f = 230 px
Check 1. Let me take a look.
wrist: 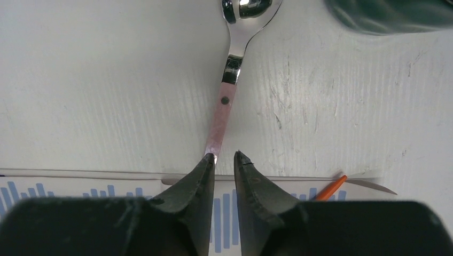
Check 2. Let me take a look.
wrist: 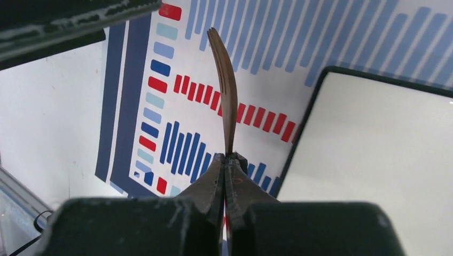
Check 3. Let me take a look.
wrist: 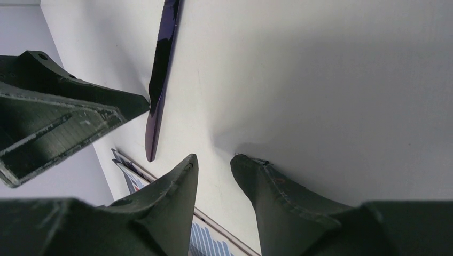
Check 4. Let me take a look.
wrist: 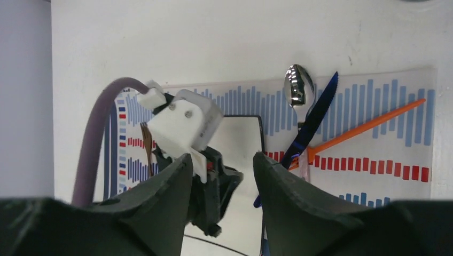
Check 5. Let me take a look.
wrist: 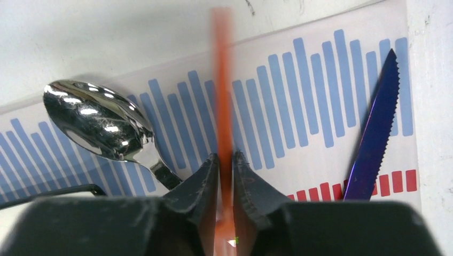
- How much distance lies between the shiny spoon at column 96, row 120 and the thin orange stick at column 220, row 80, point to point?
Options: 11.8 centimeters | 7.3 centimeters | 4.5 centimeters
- 7.3 centimeters
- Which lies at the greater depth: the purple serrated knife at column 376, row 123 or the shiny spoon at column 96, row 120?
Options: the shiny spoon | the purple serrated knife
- the purple serrated knife
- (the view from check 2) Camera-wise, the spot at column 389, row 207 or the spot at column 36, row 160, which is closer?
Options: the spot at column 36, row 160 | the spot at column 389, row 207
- the spot at column 389, row 207
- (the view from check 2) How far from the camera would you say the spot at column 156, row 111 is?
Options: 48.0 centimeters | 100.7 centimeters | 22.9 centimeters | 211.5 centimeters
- 22.9 centimeters
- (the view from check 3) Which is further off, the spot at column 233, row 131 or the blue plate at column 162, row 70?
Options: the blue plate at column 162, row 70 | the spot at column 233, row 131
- the blue plate at column 162, row 70
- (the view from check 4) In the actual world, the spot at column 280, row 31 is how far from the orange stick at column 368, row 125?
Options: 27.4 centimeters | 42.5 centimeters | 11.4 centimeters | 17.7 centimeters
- 17.7 centimeters
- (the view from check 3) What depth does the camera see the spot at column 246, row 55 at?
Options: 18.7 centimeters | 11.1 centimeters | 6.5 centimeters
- 11.1 centimeters
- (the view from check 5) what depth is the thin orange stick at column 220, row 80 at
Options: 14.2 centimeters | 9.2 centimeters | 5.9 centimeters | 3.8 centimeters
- 14.2 centimeters
